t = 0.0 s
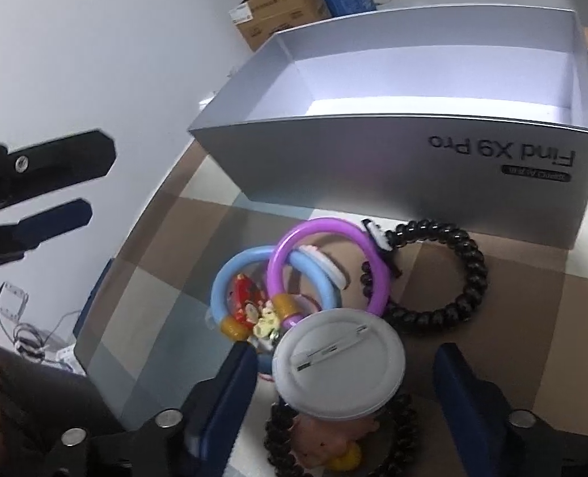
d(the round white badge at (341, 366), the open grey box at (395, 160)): 2.9 in
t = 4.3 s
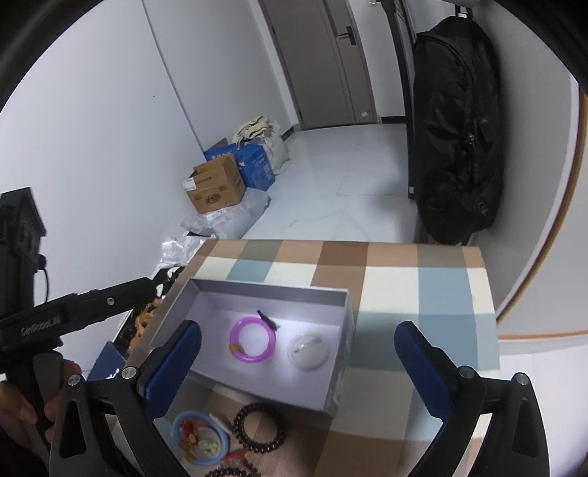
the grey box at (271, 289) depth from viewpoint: 8.2 in
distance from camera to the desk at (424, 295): 8.3 in
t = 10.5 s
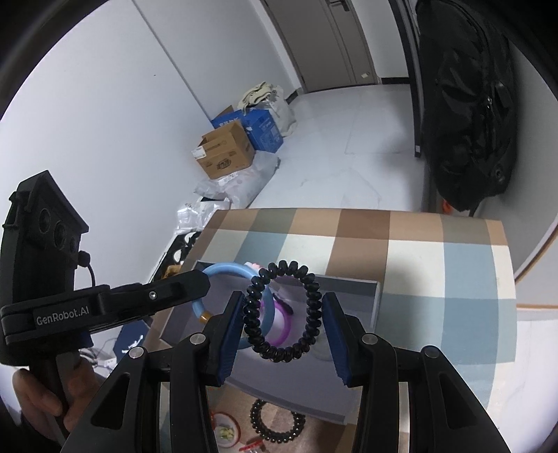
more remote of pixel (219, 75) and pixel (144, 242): pixel (219, 75)
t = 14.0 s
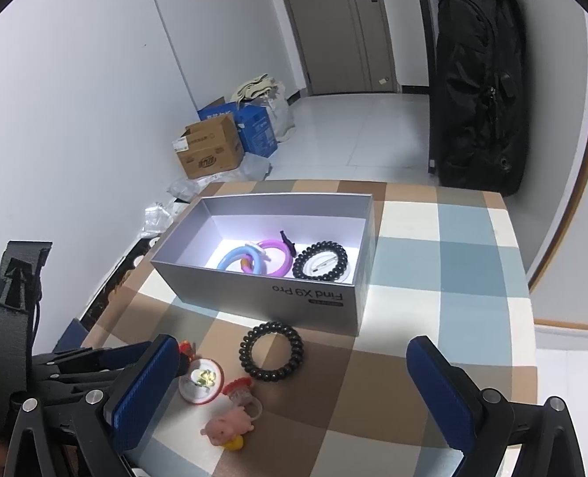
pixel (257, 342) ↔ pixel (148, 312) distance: 5.4 in
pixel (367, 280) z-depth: 8.2 in
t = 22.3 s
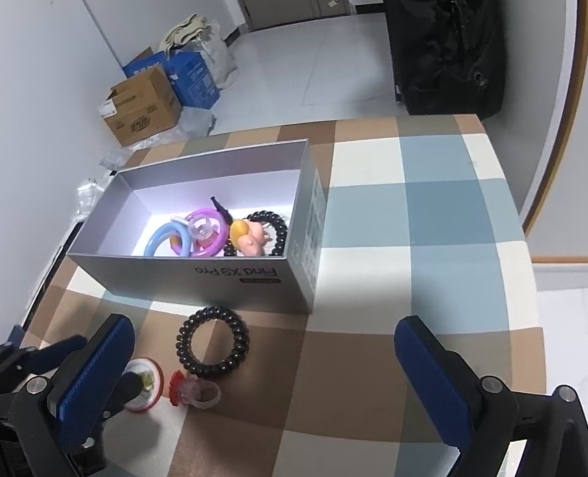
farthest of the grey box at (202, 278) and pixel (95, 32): pixel (95, 32)
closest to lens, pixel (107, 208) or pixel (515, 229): pixel (515, 229)
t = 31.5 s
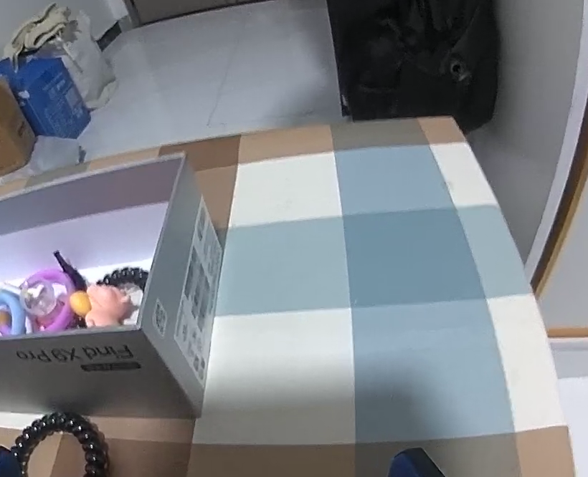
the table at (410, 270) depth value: 8.0 in
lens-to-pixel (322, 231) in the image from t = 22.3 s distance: 8.9 in
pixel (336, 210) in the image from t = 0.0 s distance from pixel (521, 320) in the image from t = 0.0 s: 4.1 in
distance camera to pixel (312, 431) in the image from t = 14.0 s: 5.7 in
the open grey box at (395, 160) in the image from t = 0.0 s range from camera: 4.8 in
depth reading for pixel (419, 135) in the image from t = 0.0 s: 4.1 in
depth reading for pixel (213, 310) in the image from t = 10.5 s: 9.4 in
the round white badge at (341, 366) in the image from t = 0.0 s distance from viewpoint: 4.1 in
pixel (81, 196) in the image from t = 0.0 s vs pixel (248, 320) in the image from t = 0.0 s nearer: pixel (248, 320) in the image from t = 0.0 s
